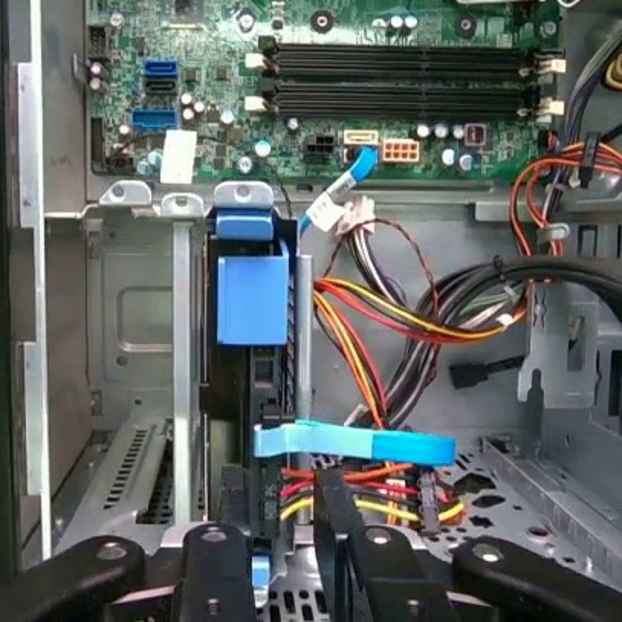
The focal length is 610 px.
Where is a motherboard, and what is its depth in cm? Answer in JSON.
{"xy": [285, 25], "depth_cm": 31.0}
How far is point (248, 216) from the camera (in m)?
0.176
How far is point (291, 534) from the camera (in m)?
0.193
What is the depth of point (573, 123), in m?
0.307
